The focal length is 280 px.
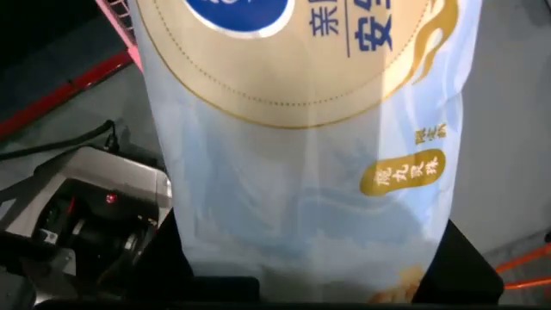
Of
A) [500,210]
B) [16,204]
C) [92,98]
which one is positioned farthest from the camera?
[500,210]

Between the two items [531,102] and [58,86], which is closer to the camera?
[58,86]

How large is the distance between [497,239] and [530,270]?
0.277m

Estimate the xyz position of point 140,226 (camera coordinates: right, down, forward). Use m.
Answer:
(-0.406, 0.213, 0.857)

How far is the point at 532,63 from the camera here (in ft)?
4.087

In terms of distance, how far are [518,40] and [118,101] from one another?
168.3cm

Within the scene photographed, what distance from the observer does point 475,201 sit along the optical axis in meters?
1.250

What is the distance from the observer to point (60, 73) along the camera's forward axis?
0.890 m

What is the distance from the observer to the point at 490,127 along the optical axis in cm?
122.8

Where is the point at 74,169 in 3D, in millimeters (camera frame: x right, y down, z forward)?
(-557, 35, 783)

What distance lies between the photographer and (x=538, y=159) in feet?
4.201

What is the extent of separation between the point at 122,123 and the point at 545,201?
6.206ft

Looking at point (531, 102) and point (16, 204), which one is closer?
point (16, 204)

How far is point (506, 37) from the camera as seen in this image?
121.1 centimetres

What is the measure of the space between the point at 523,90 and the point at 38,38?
6.165 ft

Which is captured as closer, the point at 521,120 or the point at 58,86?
the point at 58,86

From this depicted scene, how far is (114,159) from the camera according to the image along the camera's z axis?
796 mm

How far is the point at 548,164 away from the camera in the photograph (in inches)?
50.78

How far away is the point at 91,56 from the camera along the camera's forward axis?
0.898 meters

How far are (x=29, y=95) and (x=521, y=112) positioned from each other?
1.918 m

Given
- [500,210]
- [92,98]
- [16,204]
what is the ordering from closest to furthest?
[16,204]
[92,98]
[500,210]

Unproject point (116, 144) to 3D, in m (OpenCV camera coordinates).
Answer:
(-0.484, -0.038, 0.864)

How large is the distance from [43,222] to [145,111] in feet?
1.531
